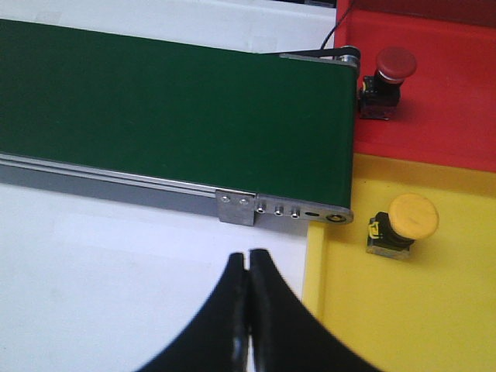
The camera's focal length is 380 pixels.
fingers closest to the yellow tray at [419, 313] or the yellow button at [414, 217]: yellow button
remaining gripper advance to the red button at [397, 63] (cm): 28.0
wrist-cam vertical offset from the tool axis to the red button at [397, 63] (cm; count up as positive): 4.4
